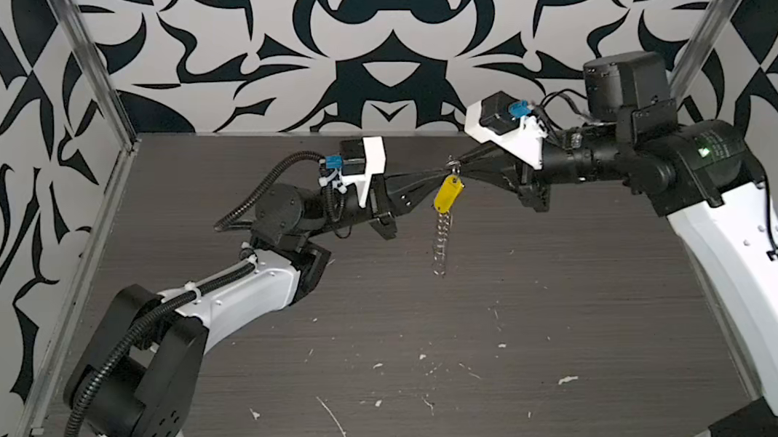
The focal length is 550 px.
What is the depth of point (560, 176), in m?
0.562
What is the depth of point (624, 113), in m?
0.510
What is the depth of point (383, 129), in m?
1.257
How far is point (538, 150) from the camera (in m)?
0.566
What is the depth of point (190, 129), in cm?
125.4
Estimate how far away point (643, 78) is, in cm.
48.7
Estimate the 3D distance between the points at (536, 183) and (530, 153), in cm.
3.6
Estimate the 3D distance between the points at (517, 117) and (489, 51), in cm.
63.2
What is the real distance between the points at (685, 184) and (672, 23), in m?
0.763
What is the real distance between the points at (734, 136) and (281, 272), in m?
0.459
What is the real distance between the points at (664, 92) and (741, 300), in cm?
18.7
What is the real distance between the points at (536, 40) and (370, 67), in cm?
33.7
